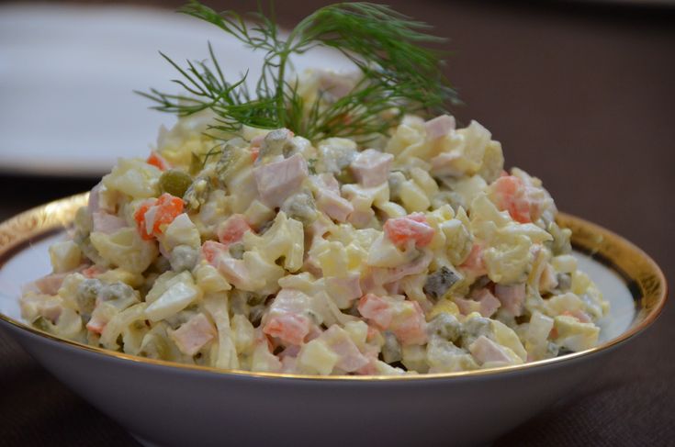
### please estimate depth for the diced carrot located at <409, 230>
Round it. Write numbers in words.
Thirty-nine centimetres

